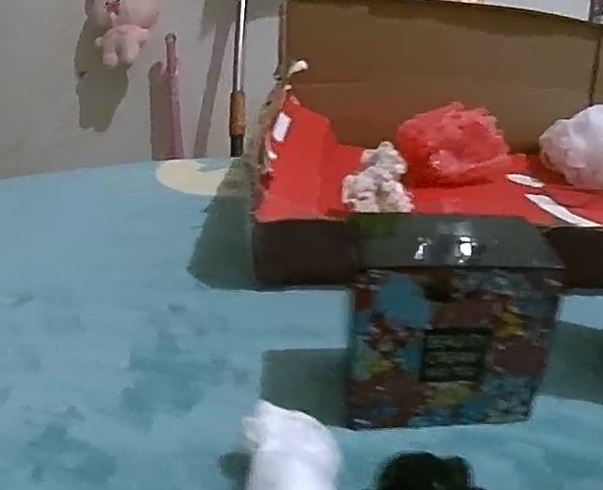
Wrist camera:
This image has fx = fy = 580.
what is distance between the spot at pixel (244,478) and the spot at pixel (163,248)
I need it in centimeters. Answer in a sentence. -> The estimated distance from the spot at pixel (163,248) to the spot at pixel (244,478) is 18.8 cm.
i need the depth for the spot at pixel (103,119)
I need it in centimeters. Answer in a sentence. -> In camera coordinates, the spot at pixel (103,119) has a depth of 136.8 cm.
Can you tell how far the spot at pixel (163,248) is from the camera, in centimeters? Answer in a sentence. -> Along the camera's viewing axis, the spot at pixel (163,248) is 33.4 cm out.
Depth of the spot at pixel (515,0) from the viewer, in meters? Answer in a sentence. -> The spot at pixel (515,0) has a depth from the camera of 1.213 m.
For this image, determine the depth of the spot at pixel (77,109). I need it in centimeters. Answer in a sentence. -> Relative to the camera, the spot at pixel (77,109) sits at a depth of 135.8 cm.
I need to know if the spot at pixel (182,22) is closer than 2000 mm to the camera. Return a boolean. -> true
